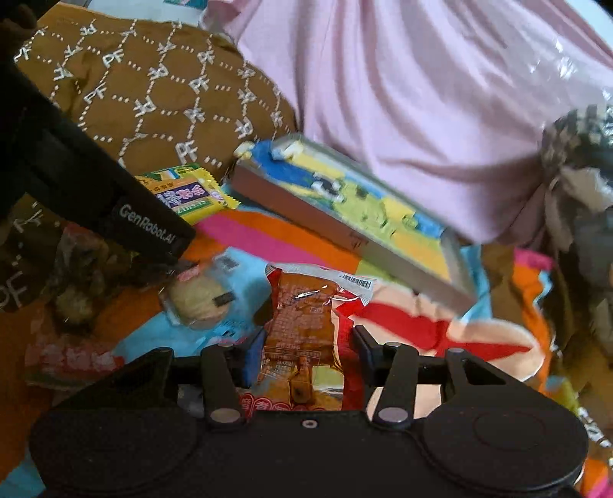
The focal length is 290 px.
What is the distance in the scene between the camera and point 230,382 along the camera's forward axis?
0.231 ft

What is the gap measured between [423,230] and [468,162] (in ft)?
0.61

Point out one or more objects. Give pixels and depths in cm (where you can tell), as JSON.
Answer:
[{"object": "cracker packet", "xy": [188, 192]}, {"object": "colourful cartoon sheet", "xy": [268, 238], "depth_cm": 30.3}, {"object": "grey box", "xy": [345, 230], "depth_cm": 31.7}]

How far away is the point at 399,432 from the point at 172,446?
46mm

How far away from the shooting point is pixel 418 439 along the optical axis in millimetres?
48

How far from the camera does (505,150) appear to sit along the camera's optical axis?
0.49m

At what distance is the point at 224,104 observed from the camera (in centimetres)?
34.7

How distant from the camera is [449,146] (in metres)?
0.50

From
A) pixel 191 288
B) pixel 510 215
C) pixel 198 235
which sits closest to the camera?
pixel 191 288

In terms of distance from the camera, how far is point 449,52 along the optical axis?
16.87 inches

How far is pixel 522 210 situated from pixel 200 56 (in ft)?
2.42

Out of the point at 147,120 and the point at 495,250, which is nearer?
the point at 147,120

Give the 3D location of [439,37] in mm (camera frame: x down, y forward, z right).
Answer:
(-480, 416, 274)

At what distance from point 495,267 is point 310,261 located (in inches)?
12.50

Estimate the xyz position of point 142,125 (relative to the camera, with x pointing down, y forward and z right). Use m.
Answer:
(-0.165, 0.270, -0.200)

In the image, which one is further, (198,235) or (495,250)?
(495,250)

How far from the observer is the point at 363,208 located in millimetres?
457

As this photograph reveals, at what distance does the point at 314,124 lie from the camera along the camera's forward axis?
0.52 meters
